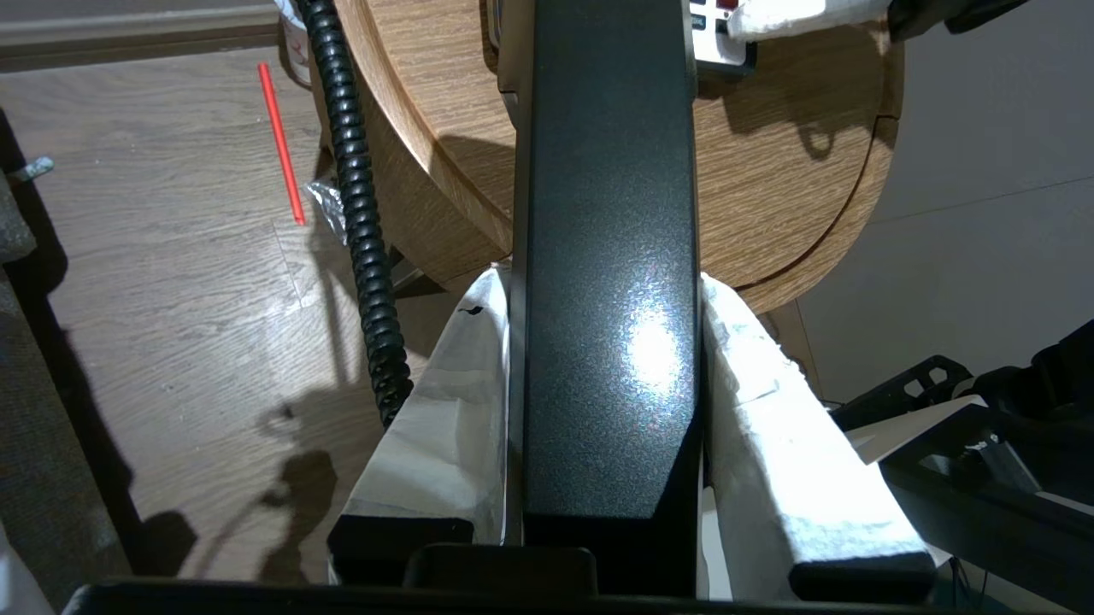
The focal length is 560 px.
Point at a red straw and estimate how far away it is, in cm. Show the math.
Position in the image: (263, 67)
Edge pixels: (262, 63), (300, 224)
Apparent size = √((300 - 262)² + (224 - 63)²) = 165 px
Actual size ≈ 23.9 cm
Depth = focal length · actual size / apparent size = 560 · 23.9 / 165 = 81.1 cm
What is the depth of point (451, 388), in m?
0.085
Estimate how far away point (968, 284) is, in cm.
88.8
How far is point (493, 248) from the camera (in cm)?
29.3
